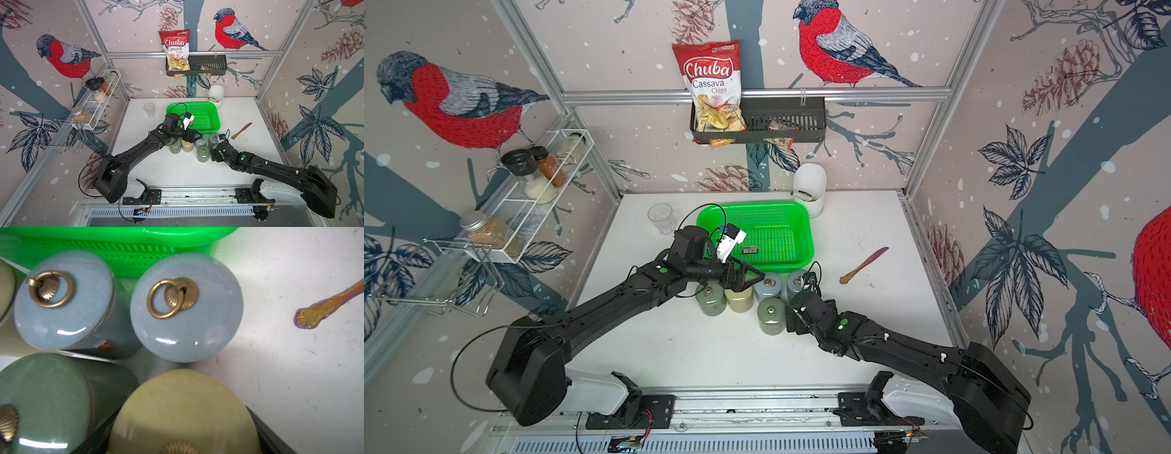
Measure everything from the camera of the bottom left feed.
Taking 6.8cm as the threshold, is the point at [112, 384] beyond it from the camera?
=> yes
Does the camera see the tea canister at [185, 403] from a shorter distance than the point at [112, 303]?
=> yes
